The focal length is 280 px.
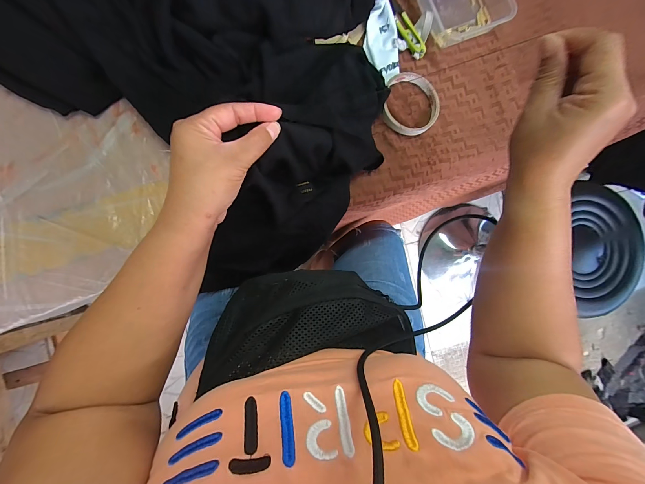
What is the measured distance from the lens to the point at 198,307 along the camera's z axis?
512mm

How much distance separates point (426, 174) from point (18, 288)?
0.54 meters

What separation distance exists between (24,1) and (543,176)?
1.742 feet

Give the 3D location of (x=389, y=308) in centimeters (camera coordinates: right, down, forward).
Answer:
(7.3, 7.3, 30.4)

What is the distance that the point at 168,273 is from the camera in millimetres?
213

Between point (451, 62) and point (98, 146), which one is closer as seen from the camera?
point (98, 146)

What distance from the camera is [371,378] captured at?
0.692 ft

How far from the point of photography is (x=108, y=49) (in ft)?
1.03

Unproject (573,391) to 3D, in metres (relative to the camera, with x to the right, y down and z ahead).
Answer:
(0.214, 0.127, 0.236)

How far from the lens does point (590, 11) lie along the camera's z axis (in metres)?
0.45

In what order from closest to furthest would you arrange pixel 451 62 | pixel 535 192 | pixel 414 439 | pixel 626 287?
pixel 414 439
pixel 535 192
pixel 451 62
pixel 626 287

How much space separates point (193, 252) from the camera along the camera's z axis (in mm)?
222

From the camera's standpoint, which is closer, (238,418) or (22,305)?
(238,418)

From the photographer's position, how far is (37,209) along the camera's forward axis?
0.34 metres

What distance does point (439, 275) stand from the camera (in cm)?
110.5

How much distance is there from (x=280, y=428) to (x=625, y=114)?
0.33 meters

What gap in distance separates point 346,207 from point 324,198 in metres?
0.04

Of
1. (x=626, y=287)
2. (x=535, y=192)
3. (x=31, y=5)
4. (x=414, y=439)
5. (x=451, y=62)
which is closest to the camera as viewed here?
(x=414, y=439)

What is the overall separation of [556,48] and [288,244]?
0.34 m

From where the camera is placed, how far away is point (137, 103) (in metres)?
0.34

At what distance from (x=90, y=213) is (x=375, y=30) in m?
0.45

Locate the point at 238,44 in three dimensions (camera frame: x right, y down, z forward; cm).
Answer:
(-10.2, -24.0, 33.8)
